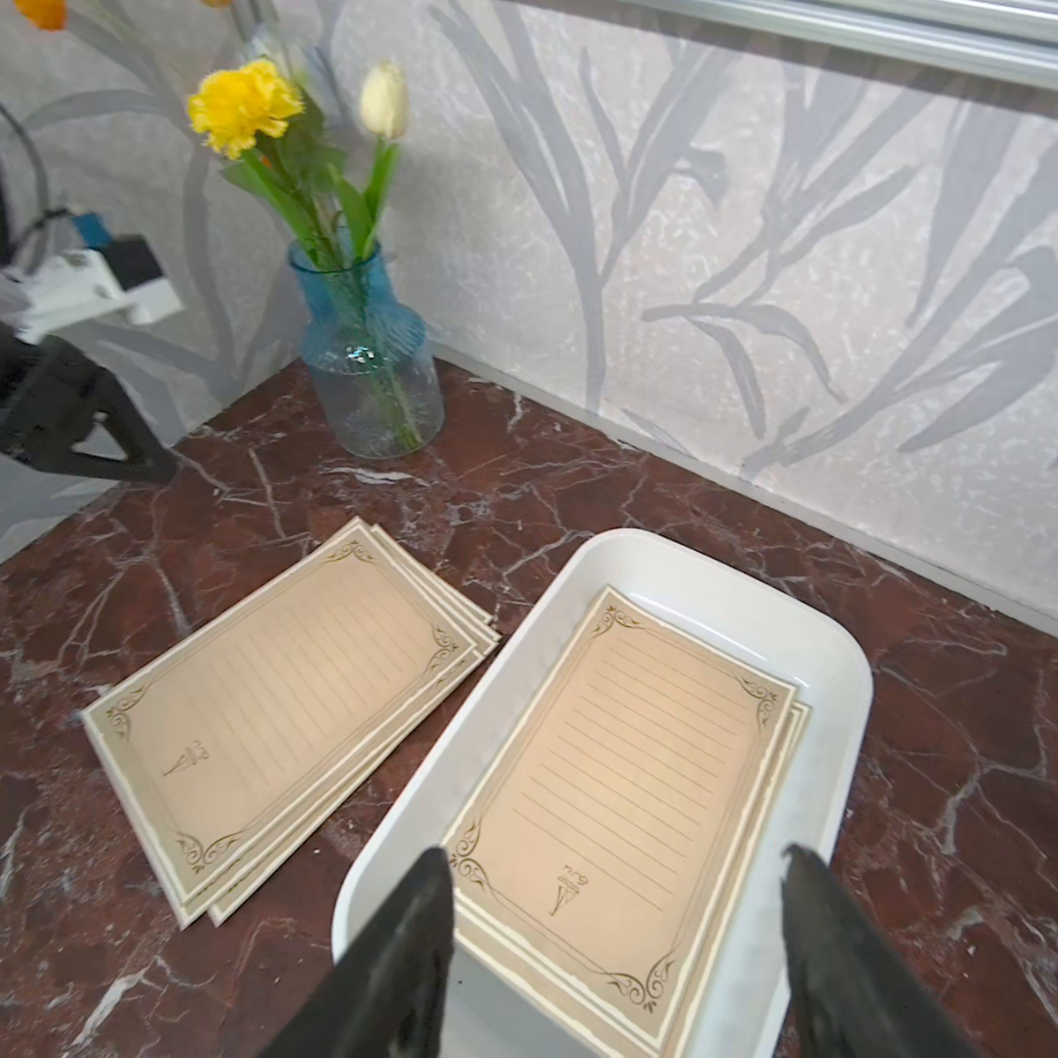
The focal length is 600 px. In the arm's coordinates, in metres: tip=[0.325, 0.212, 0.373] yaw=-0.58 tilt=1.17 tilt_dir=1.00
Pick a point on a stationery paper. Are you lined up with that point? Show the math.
Stationery paper: at (600, 839)
Spot straight below the gripper: (615, 1021)
Error right in the picture: about -0.012 m
Error up in the picture: about 0.097 m
Picture right, in the arm's axes = (cos(yaw), sin(yaw)) = (cos(-0.58), sin(-0.58)) = (0.836, -0.548)
Picture up, in the arm's axes = (-sin(yaw), cos(yaw)) = (0.548, 0.836)
Move = error right * picture right + error up * picture up = -0.012 * (0.836, -0.548) + 0.097 * (0.548, 0.836) = (0.043, 0.088) m
Goal = tip + move = (0.325, 0.212) + (0.043, 0.088) = (0.368, 0.300) m
Length of the move = sqrt(0.043^2 + 0.088^2) = 0.098 m
Lined up (within 0.02 m)? 0.098 >= 0.02, so no
